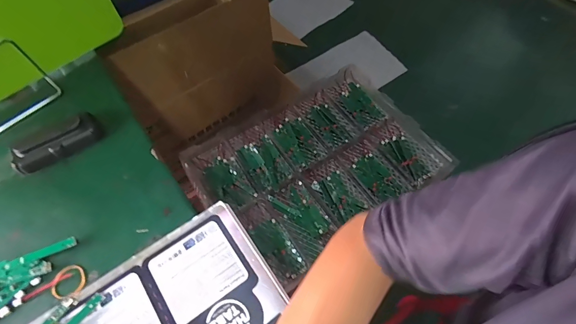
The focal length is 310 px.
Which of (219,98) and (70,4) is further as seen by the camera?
(219,98)

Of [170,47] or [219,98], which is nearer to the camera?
[170,47]

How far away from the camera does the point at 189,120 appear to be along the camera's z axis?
920 mm

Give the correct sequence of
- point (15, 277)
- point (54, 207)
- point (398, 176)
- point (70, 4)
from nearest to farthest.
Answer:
point (15, 277)
point (54, 207)
point (70, 4)
point (398, 176)

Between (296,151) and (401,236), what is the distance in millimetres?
566

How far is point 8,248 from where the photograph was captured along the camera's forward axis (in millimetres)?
383

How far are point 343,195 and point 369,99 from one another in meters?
0.30

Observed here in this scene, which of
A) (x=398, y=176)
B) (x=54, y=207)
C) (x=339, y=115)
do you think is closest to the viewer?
(x=54, y=207)

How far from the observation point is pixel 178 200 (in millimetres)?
410

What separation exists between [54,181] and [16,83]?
0.21 metres

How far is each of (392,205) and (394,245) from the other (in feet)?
0.14

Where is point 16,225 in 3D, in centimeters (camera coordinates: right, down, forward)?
(-32.1, 7.6, 39.9)

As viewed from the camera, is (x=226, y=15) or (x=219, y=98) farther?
(x=219, y=98)

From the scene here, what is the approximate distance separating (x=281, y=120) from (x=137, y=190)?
50.1 cm

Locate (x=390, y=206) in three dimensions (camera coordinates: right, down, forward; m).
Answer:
(0.096, 0.042, 0.284)

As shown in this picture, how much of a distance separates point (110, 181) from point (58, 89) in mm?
208

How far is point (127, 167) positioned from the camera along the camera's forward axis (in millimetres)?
434

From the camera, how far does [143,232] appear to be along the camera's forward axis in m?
0.39

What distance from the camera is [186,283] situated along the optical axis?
0.34m

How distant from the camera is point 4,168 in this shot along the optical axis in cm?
44.2

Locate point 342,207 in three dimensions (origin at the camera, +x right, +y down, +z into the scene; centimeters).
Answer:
(12.9, 10.7, 71.9)

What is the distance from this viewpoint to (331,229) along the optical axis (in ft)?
2.28

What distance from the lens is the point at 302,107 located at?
0.89 metres
